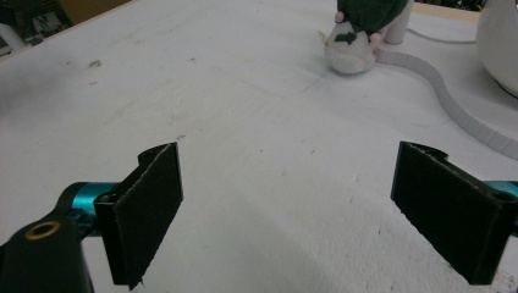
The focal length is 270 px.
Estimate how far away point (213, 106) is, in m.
0.280
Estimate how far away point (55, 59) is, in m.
0.421
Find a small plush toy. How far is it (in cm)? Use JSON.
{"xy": [364, 16], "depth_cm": 24.0}
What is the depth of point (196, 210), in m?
0.199
